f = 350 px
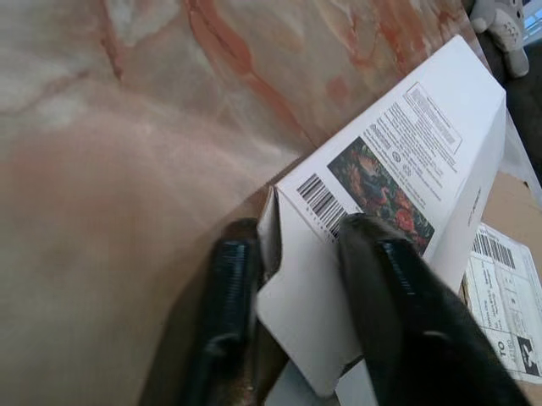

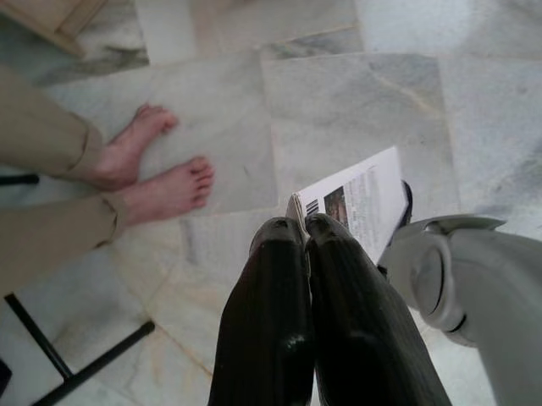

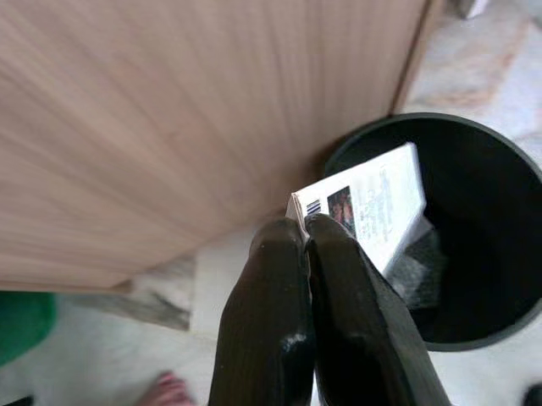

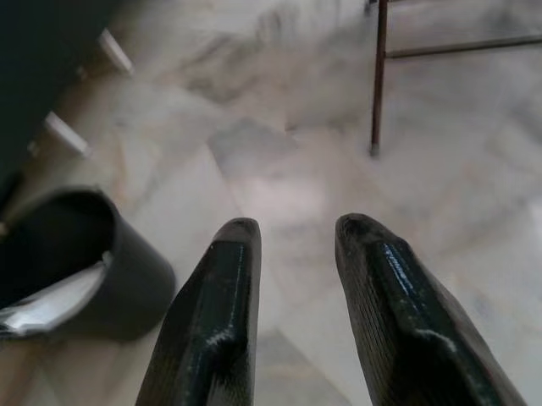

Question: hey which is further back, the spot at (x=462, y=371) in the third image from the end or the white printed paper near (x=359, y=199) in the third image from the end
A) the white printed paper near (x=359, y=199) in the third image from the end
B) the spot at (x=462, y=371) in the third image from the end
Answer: B

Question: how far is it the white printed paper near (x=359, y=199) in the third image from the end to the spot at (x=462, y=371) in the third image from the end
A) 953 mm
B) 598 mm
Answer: B

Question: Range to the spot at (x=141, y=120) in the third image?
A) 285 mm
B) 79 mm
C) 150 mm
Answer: A

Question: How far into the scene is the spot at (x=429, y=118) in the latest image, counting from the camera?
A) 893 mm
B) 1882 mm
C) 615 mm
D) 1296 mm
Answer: A

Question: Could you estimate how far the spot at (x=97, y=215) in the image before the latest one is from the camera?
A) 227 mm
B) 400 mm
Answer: B

